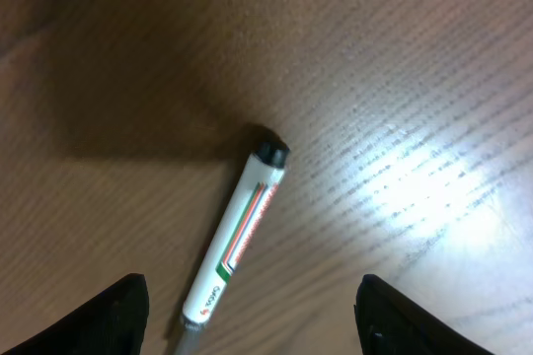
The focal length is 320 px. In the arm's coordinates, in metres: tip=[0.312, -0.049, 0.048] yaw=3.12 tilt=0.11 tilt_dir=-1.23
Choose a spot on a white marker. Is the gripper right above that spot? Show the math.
White marker: pixel (263, 173)
Spot straight below the gripper: (251, 220)
Offset right in the image ≈ 0.005 m
Offset up in the image ≈ 0.022 m
Image right, in the arm's axes = (cos(yaw), sin(yaw)) = (cos(3.12), sin(3.12)) = (-1.000, 0.022)
Image up, in the arm's axes = (-sin(yaw), cos(yaw)) = (-0.022, -1.000)
Move = offset right · image right + offset up · image up = 0.005 · (-1.000, 0.022) + 0.022 · (-0.022, -1.000) = (-0.005, -0.022) m
Goal = tip + move = (0.312, -0.049) + (-0.005, -0.022) = (0.307, -0.071) m
Length of the move = √((-0.005)² + (-0.022)²) = 0.023 m
Lined up (within 0.02 m)? 0.023 ≥ 0.02, so no
